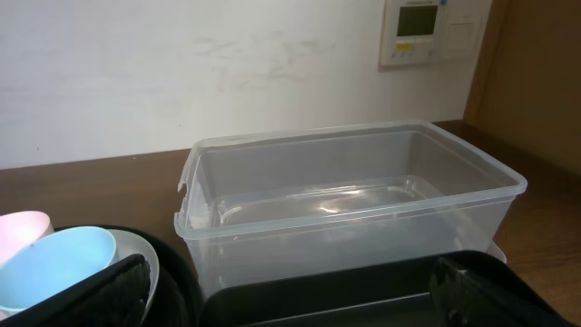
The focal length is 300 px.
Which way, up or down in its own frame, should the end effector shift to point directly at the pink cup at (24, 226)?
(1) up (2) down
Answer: 2
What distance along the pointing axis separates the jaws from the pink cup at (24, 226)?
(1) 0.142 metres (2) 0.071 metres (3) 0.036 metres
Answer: 1
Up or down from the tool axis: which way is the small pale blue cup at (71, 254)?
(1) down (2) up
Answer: 1
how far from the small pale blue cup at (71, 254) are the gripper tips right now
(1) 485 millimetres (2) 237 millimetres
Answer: 2
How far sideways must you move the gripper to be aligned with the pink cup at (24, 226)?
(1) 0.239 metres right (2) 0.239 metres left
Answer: 2
